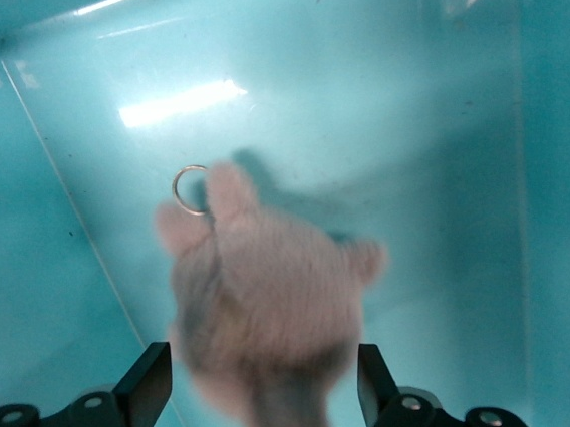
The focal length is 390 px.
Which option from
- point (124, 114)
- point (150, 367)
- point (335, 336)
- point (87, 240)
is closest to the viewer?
point (150, 367)

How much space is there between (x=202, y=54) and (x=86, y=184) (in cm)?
8.7

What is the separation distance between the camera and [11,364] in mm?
150

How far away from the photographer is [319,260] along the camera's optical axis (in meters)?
0.176

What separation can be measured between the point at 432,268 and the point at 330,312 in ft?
0.230

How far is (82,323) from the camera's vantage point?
189 millimetres

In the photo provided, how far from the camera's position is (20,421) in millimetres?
101

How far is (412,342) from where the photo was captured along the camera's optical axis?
22.1 centimetres

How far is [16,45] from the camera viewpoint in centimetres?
17.2

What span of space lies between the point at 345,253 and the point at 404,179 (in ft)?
0.149

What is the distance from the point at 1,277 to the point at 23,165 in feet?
0.170

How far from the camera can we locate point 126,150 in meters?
0.188

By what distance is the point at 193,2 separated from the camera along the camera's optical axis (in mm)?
164

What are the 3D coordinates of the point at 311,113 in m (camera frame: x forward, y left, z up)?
(0.177, -0.012, 0.045)

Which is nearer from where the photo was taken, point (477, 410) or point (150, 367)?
point (477, 410)

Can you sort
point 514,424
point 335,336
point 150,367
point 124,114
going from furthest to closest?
point 124,114 → point 335,336 → point 150,367 → point 514,424

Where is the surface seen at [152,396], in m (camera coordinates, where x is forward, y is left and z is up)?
(0.135, 0.047, -0.065)

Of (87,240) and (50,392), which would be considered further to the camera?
(87,240)

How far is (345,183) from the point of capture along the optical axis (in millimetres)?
188

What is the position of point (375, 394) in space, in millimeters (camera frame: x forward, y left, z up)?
(120, -29, -57)

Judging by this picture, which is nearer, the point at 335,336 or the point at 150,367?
the point at 150,367

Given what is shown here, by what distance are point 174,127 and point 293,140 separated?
0.056 m

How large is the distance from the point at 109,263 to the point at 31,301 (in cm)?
4.9
